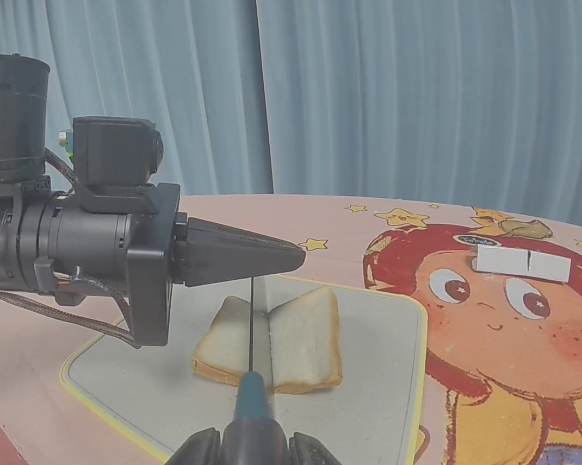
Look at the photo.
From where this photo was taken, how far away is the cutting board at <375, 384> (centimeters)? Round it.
16 cm
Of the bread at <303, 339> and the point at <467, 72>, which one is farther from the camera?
the point at <467, 72>
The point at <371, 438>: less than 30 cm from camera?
yes
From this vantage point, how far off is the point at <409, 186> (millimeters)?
979 mm
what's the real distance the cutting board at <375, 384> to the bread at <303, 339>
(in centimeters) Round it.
5 cm
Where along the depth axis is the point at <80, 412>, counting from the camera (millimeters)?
133 mm
